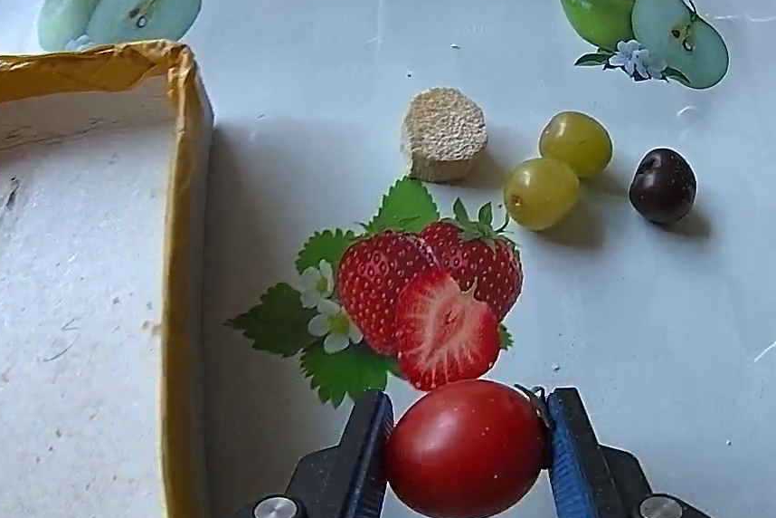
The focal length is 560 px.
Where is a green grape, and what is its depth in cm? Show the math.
Pixel: (572, 139)
Opposite edges: (547, 124), (608, 161)
Apparent span = sqrt((608 - 547)^2 + (161 - 124)^2) = 71 px
Actual span: about 2.6 cm
Depth = focal length * actual span / apparent span = 560 * 2.6 / 71 = 20.5 cm
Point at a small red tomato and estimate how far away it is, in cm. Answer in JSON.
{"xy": [466, 449], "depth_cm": 10.2}
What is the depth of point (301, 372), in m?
0.162
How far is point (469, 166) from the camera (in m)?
0.192
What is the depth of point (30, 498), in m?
0.125
